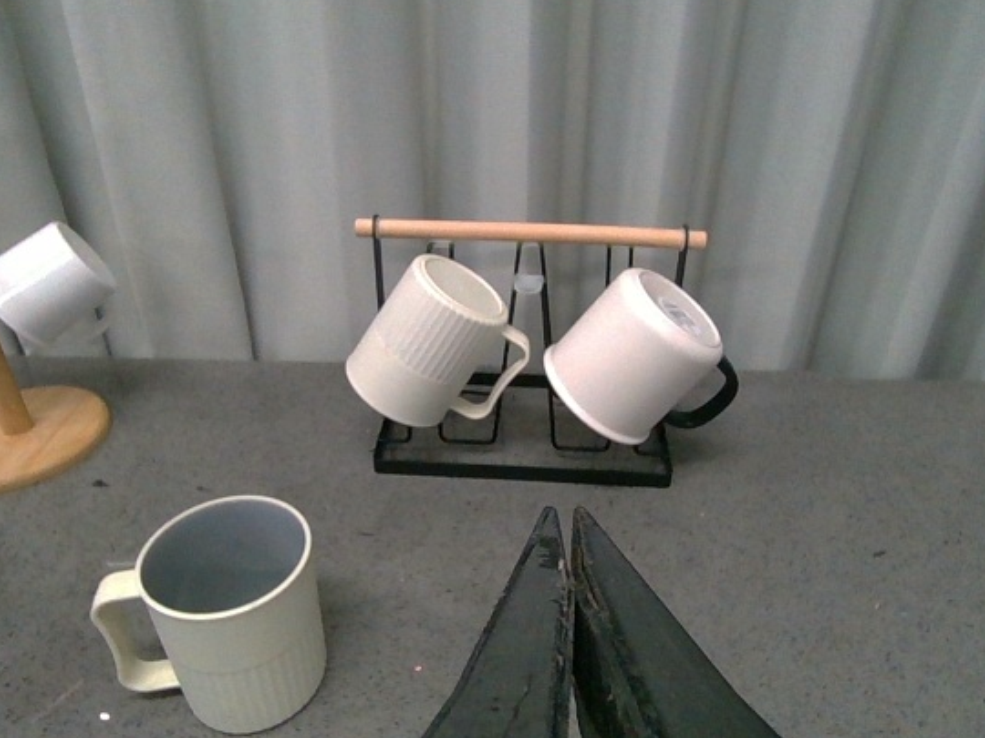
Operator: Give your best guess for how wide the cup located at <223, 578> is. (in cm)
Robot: 10.5 cm
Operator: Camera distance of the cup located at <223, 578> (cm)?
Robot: 39.8 cm
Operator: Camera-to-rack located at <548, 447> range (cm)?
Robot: 58.4 cm
